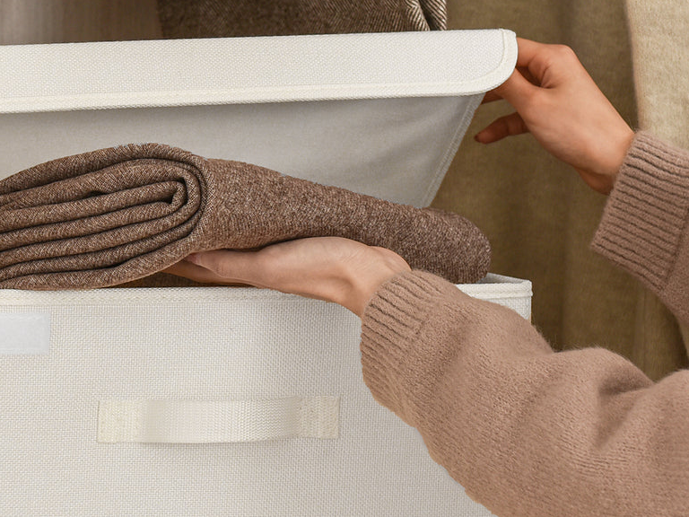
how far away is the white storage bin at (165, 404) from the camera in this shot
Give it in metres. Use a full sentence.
The camera sees the white storage bin at (165, 404) at a depth of 1.30 m.
